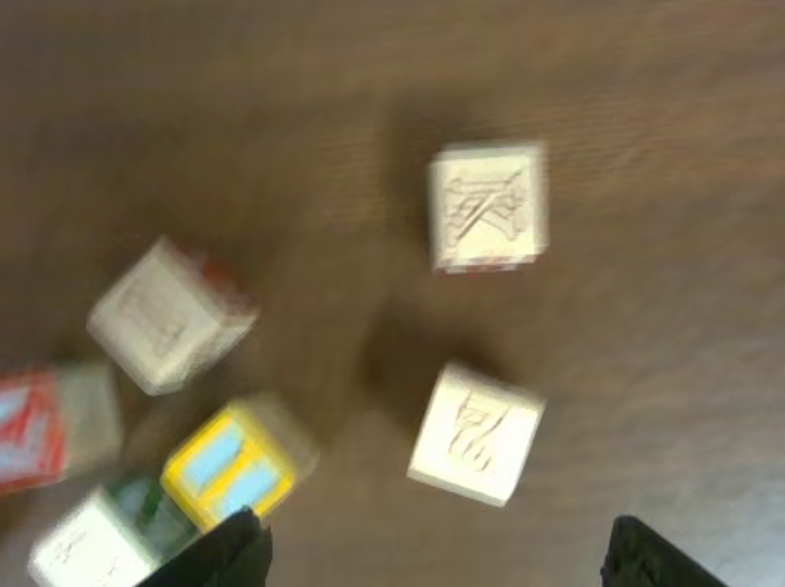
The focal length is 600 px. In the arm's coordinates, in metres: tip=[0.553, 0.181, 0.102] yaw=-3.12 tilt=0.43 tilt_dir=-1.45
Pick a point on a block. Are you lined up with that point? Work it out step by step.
Block: at (483, 414)
Where the gripper would land: (444, 450)
Offset right in the image ~ 0.011 m
Offset up in the image ~ 0.011 m
Image right, in the arm's axes = (cos(yaw), sin(yaw)) = (cos(-3.12), sin(-3.12)) = (-1.000, -0.022)
Image up, in the arm's axes = (-sin(yaw), cos(yaw)) = (0.022, -1.000)
Move = offset right * image right + offset up * image up = 0.011 * (-1.000, -0.022) + 0.011 * (0.022, -1.000) = (-0.011, -0.011) m
Target = tip + move = (0.553, 0.181) + (-0.011, -0.011) = (0.542, 0.170) m
Length of the move = sqrt((-0.011)**2 + (-0.011)**2) = 0.016 m
Lined up (within 0.02 m)? 0.016 < 0.02, so yes
